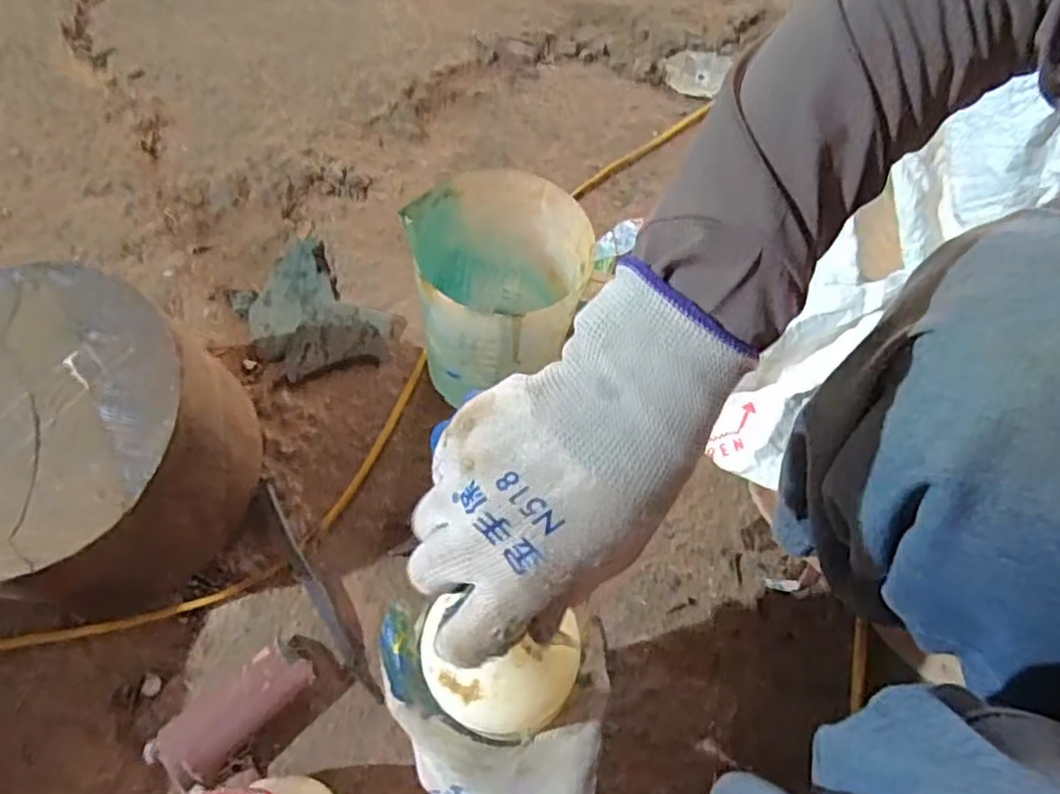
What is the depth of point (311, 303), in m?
0.673
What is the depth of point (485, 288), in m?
0.520
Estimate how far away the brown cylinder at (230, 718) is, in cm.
52.2
